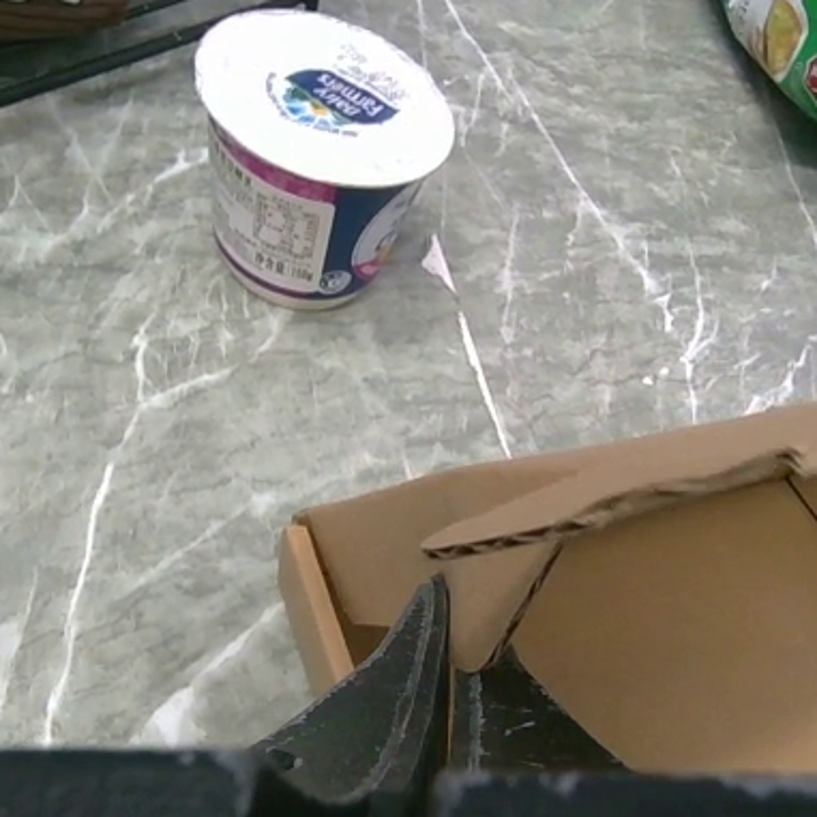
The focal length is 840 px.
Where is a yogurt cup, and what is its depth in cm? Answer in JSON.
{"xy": [331, 127], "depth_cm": 23.0}
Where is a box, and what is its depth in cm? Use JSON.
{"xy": [725, 592], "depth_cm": 27.3}
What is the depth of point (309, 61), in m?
0.245
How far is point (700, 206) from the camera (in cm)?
38.9
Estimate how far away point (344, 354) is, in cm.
27.5
